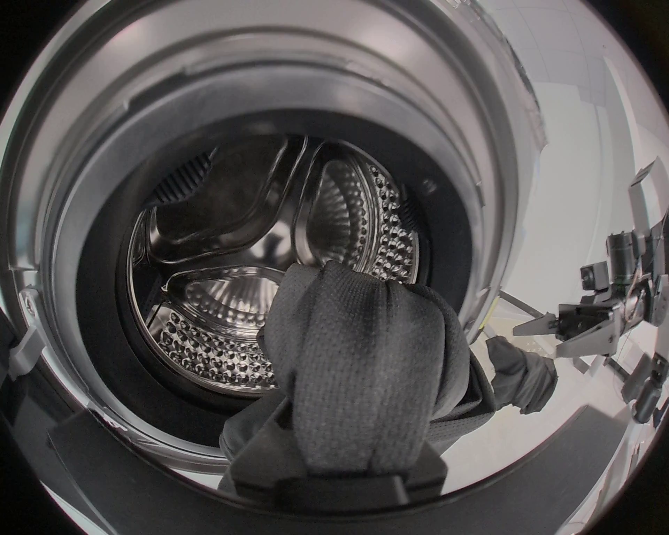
Operator: Which is nearer to us in this shot, the surface at (473, 184) or the surface at (314, 234)?
Robot: Should be the surface at (473, 184).
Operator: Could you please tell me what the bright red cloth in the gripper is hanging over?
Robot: The cloth is dark grey, not red.
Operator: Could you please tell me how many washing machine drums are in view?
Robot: There is one washing machine drum in view.
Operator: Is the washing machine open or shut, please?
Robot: It's open.
